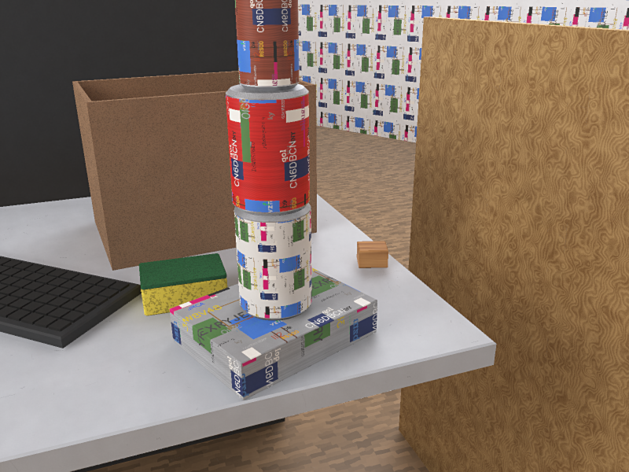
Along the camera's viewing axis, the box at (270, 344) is 21.2in out.
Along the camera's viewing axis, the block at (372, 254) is 30.3in out.
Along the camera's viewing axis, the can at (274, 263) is 21.6in out.
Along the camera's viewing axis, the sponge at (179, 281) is 26.0in out.
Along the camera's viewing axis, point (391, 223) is 116.7in out.
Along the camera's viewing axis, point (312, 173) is 33.7in out.
